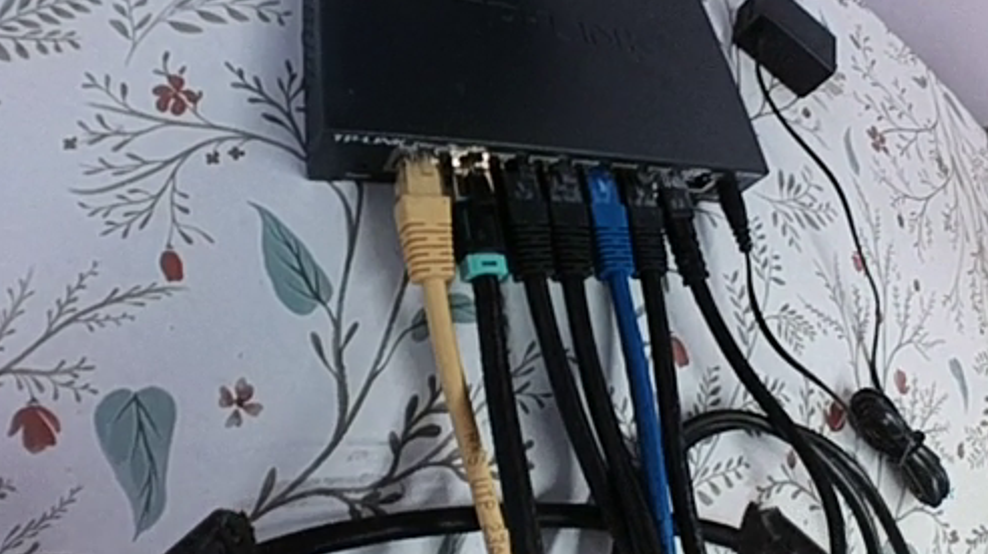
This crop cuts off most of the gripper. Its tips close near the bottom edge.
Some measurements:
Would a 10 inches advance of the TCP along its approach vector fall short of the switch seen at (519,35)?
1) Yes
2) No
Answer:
2)
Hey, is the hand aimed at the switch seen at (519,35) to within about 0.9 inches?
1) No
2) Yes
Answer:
1)
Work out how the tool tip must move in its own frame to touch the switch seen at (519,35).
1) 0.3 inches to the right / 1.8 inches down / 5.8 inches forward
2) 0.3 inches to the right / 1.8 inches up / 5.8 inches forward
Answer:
2)
